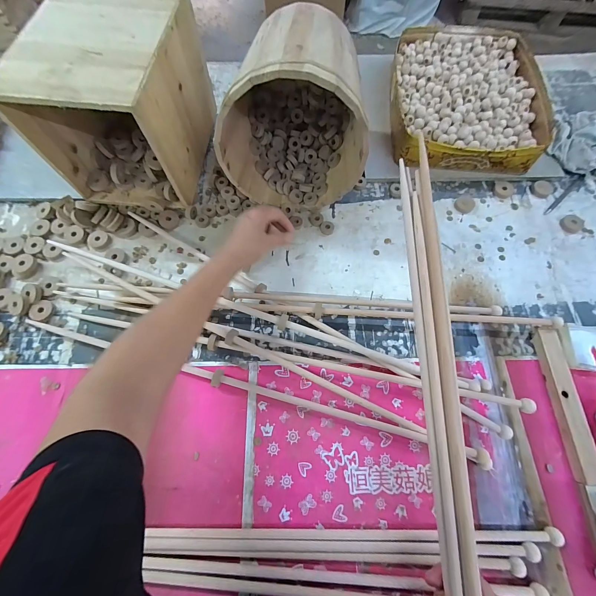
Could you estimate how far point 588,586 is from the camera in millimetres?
334

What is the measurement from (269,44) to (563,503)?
717mm

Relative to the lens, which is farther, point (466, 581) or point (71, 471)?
point (466, 581)

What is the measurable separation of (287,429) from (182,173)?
1.484 feet

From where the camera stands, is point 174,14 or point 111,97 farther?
point 174,14

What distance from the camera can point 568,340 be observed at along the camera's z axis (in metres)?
0.424

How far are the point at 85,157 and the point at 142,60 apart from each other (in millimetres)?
228

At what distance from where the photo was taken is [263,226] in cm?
42.1

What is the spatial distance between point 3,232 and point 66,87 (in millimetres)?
320

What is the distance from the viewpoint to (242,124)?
49.2cm

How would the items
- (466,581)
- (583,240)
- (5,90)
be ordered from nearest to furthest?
(466,581) < (5,90) < (583,240)

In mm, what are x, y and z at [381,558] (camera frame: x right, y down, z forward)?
(103, 322, 341)

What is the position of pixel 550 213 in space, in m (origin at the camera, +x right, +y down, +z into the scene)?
(0.482, -0.162, 0.527)

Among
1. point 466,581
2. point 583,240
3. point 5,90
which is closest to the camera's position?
point 466,581

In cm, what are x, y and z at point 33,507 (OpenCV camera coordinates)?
(-16.1, 12.7, 16.8)

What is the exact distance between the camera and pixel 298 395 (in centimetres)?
41.6

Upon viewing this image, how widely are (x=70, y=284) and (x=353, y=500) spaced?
1.816 ft

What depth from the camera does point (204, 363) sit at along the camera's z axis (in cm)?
43.3

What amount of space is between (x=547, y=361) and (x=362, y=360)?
0.904 feet

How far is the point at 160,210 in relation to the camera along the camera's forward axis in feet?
1.664

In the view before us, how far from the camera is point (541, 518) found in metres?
0.358

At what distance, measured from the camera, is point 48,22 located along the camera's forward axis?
1.274 feet

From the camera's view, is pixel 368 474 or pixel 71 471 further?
pixel 368 474
